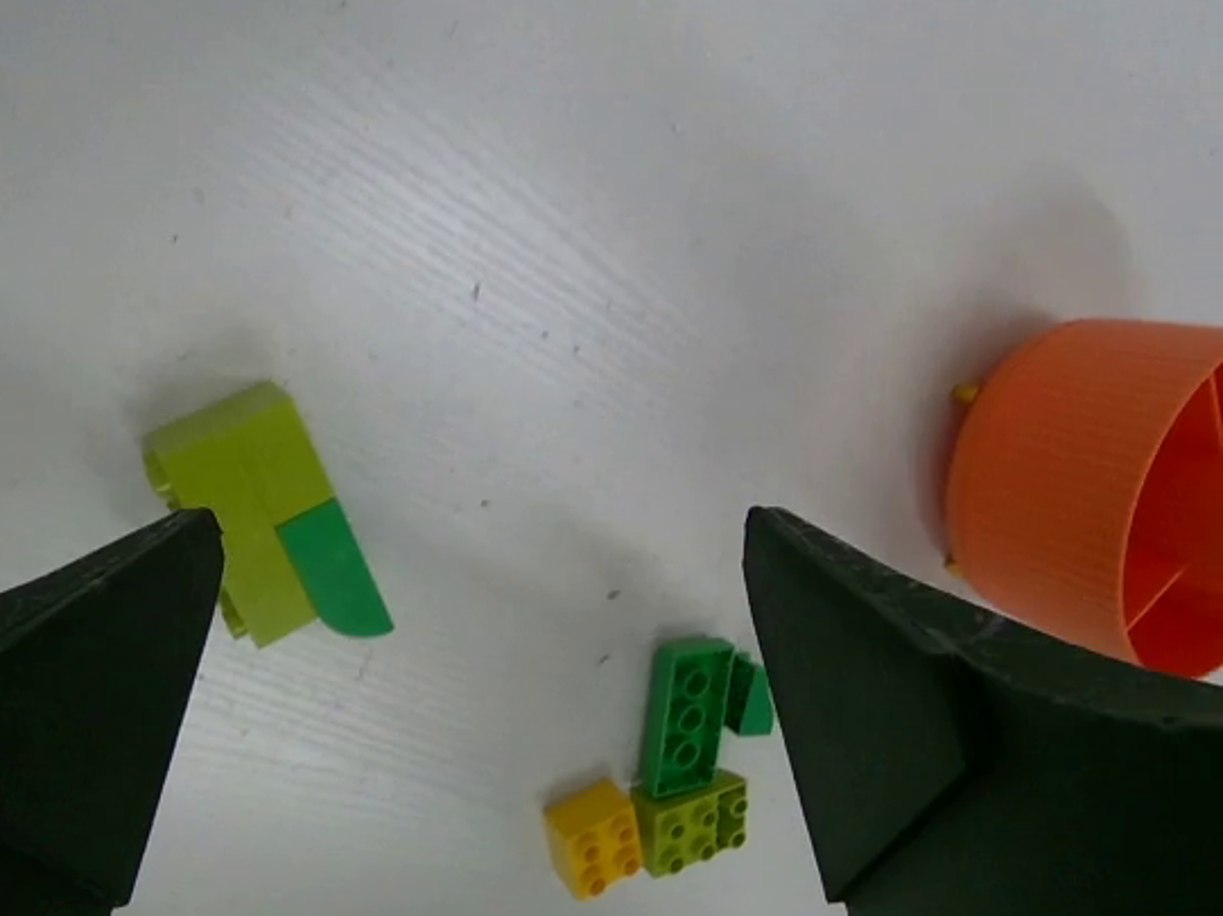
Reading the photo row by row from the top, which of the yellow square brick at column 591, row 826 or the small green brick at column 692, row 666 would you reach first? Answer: The small green brick
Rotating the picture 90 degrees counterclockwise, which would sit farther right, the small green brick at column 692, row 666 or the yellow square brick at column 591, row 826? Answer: The yellow square brick
